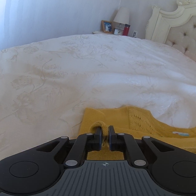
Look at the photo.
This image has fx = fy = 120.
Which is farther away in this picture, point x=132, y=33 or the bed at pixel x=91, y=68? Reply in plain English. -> Comparing the bed at pixel x=91, y=68 and point x=132, y=33, the more distant object is point x=132, y=33.
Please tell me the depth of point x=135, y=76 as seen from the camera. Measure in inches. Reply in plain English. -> From the viewpoint of this photo, point x=135, y=76 is 13.2 inches away.
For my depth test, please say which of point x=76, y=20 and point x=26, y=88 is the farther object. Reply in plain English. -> For point x=76, y=20 versus point x=26, y=88, the deeper object is point x=76, y=20.
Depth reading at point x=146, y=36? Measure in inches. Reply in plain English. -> From where the picture was taken, point x=146, y=36 is about 46.9 inches away.
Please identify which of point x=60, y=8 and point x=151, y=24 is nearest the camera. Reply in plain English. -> Between point x=60, y=8 and point x=151, y=24, the one closer to the camera is point x=60, y=8.
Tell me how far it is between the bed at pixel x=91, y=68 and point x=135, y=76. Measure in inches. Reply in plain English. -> The 3D distance between the bed at pixel x=91, y=68 and point x=135, y=76 comes to 5.3 inches.
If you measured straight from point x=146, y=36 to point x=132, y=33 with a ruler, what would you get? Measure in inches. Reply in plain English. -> The distance of point x=146, y=36 from point x=132, y=33 is about 10.1 inches.
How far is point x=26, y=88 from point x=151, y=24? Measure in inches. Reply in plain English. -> Measured in 3D, the distance from point x=26, y=88 to point x=151, y=24 is 57.1 inches.
